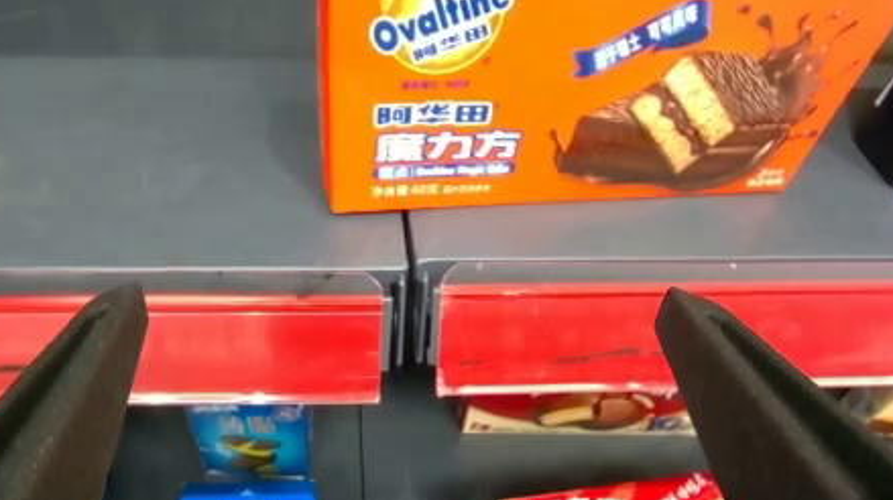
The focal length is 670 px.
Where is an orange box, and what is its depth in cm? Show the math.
Position in the image: (536, 82)
Edges: (322, 87), (851, 87)
Span in the image = 851 − 322 = 529 px
Real span ≈ 17.5 cm
Depth = focal length × real span ÷ span in the image = 670 × 17.5 ÷ 529 = 22.2 cm
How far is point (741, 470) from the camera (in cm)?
9.7
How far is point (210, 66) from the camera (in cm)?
30.4
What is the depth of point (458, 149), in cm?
22.5
